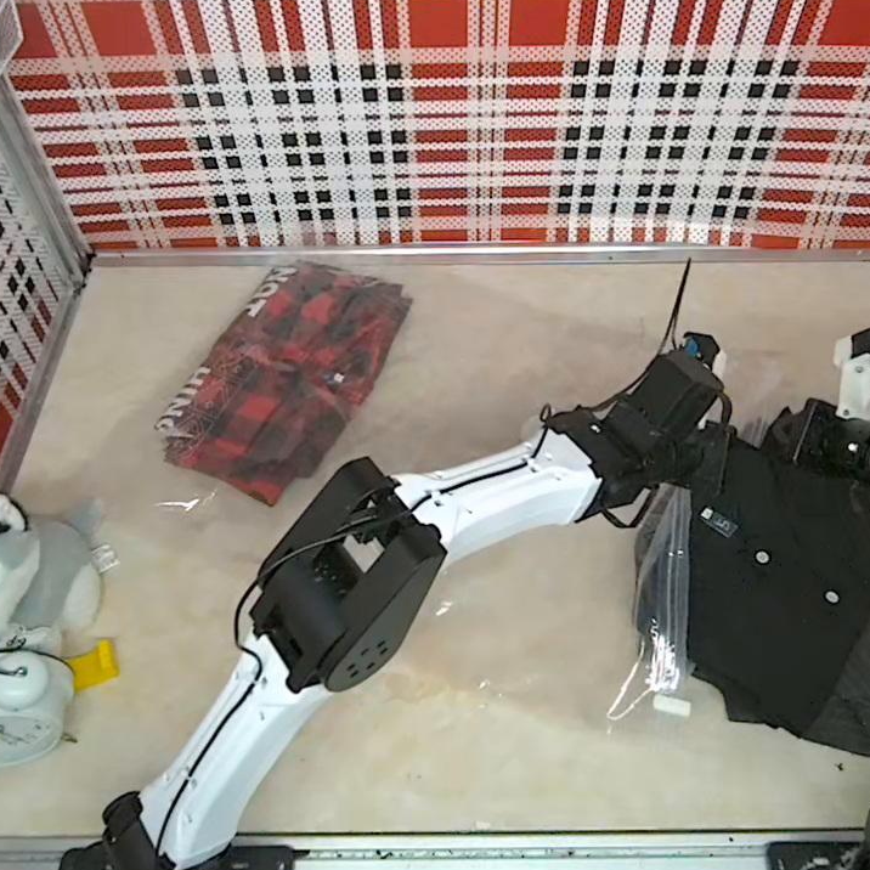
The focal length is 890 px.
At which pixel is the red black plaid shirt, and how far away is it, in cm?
(261, 404), 103.9 cm
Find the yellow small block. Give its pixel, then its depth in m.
(101, 666), 0.855 m
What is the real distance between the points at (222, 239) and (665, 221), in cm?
63.5
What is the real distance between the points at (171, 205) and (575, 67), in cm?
57.5
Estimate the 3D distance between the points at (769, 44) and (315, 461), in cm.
71.9
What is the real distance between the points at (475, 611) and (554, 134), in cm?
60.6
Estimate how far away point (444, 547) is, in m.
0.56
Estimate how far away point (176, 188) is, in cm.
120.0
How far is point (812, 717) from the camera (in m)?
0.82
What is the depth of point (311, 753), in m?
0.83
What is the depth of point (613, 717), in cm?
78.3
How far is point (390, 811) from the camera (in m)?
0.80
